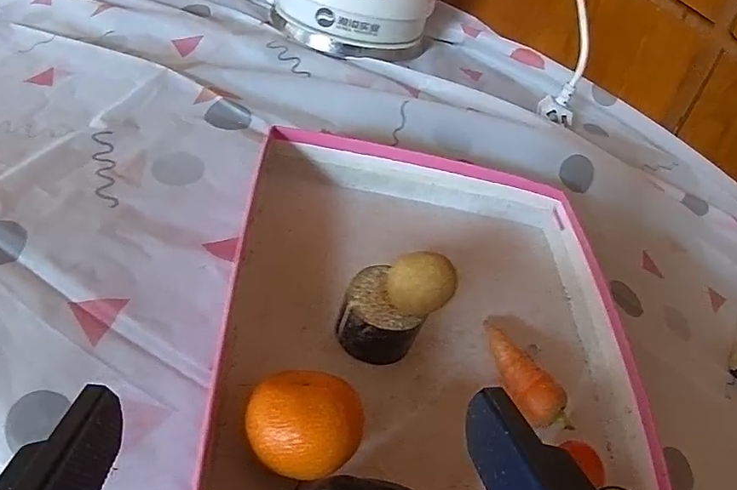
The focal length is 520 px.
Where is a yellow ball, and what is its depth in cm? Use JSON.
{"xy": [422, 279], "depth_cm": 19.1}
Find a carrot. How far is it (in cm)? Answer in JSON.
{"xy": [531, 386], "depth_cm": 20.2}
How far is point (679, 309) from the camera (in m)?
0.29
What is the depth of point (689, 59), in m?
0.40
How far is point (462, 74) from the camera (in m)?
0.45
